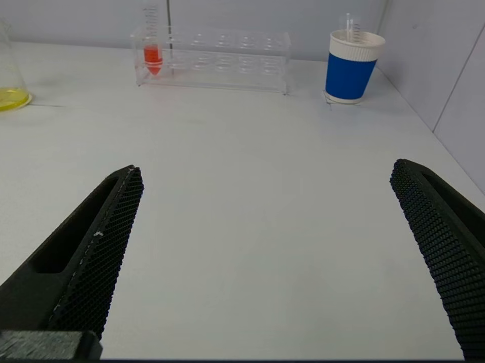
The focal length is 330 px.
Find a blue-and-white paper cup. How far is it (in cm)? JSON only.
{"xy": [352, 56], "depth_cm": 45.3}
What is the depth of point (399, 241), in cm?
29.1
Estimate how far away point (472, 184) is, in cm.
36.4
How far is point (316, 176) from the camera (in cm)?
35.8
